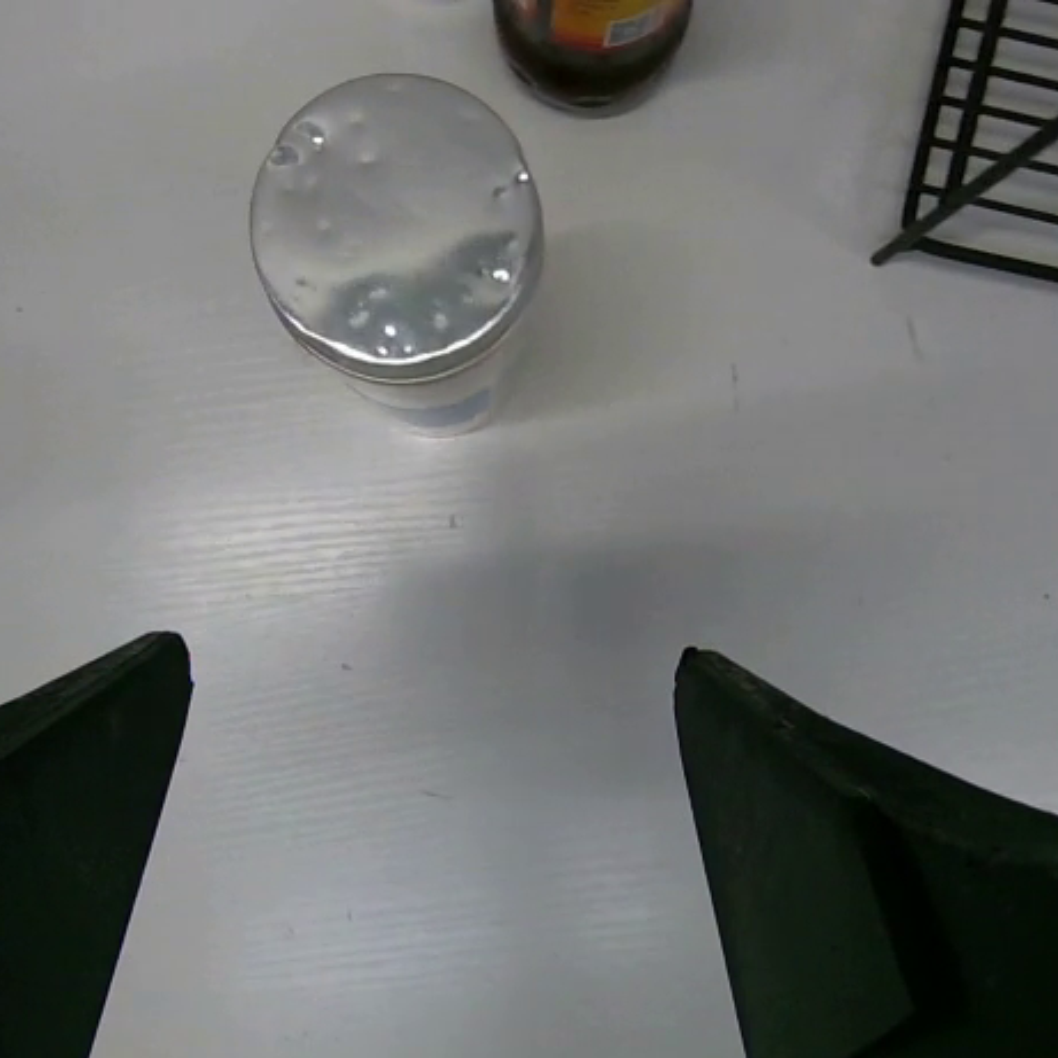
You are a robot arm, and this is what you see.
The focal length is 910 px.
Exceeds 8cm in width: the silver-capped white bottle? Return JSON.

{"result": false}

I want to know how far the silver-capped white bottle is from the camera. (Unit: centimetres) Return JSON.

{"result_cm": 16.6}

